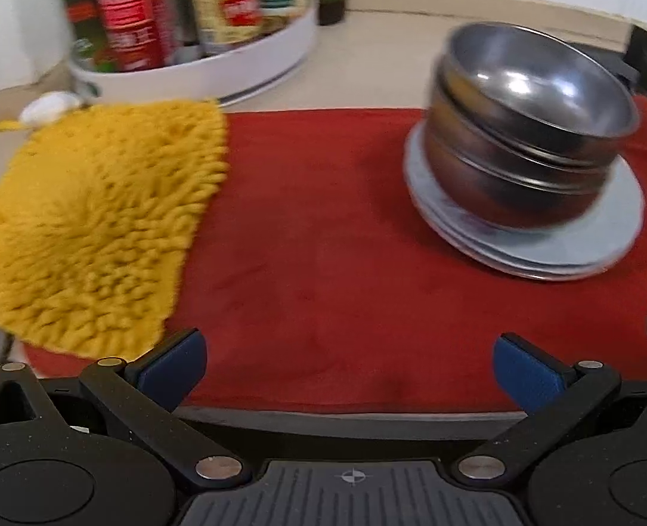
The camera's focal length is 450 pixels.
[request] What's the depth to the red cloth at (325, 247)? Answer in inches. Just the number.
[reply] 9.7
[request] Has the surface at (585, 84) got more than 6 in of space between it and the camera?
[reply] Yep
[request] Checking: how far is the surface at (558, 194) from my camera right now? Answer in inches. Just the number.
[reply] 7.5
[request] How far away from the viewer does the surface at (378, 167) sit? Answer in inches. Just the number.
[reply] 11.2
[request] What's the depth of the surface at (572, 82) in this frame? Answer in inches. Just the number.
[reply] 8.4
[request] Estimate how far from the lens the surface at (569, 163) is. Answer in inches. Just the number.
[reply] 7.0
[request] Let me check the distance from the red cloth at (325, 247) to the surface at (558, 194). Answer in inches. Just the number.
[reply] 5.0
